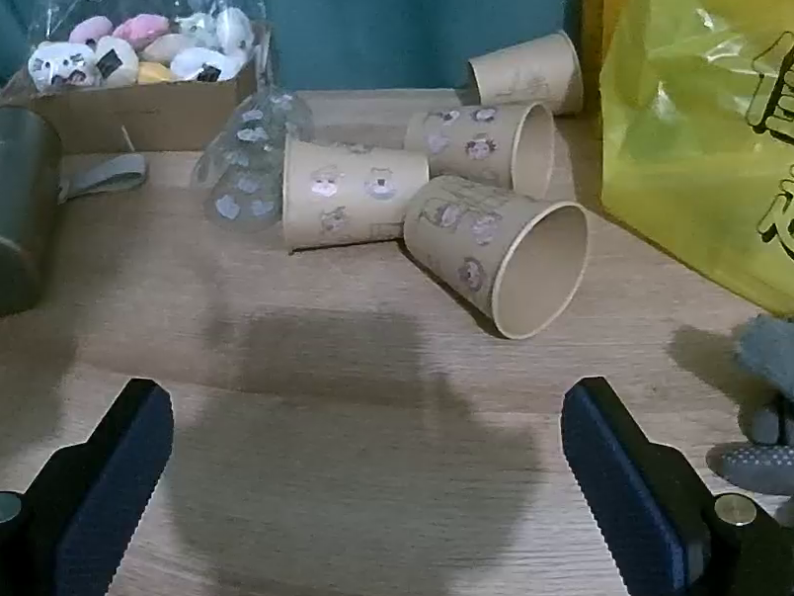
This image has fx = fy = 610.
[request] Mirror this picture across its vertical midline: is the cup now right or left of centre?
[reply] Left.
[request] Suppose the cup gets bumped leftward in the photo. Does that move it toward the centre?
[reply] Yes.
